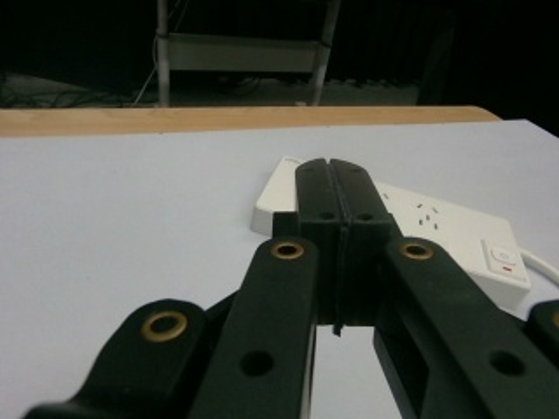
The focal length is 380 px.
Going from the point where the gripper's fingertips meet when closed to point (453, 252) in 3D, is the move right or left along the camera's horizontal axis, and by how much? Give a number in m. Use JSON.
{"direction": "right", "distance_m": 0.117}

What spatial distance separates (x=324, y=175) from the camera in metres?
0.113

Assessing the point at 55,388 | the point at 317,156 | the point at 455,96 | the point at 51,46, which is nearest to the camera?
the point at 55,388

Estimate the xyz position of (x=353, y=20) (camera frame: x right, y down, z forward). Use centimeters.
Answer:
(47.2, -120.0, 236.0)

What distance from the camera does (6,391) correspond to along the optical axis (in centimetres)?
18.5

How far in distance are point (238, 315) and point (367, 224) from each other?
0.124 ft

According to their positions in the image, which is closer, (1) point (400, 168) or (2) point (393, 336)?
(2) point (393, 336)

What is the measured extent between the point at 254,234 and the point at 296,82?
229.9 centimetres

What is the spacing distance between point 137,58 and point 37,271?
1.795 metres

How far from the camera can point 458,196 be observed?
15.55 inches

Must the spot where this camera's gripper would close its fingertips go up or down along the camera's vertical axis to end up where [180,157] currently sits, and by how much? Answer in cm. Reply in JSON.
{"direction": "up", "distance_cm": 5.6}

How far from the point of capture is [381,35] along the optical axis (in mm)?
2472

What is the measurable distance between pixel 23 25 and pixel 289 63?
45.93 inches

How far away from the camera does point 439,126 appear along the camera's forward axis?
54.4 cm

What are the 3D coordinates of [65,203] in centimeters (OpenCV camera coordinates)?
(-16.3, -0.5, 29.7)

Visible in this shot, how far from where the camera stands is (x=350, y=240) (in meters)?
0.085

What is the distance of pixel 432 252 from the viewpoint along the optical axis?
0.077m

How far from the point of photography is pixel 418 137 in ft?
1.639

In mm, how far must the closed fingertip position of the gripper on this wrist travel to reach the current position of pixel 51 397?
167

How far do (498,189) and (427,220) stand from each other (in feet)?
0.569

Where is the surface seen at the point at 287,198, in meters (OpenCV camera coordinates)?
(0.007, -0.009, 0.306)

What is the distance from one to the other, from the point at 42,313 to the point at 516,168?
1.708 feet

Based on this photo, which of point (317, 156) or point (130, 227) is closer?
point (130, 227)

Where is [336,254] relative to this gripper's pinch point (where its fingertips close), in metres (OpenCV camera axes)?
(-0.003, 0.004, -0.023)

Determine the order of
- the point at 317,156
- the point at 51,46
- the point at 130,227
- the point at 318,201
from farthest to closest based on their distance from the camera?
the point at 51,46 → the point at 317,156 → the point at 130,227 → the point at 318,201

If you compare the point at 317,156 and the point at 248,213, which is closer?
the point at 248,213

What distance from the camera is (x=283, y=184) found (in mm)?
320
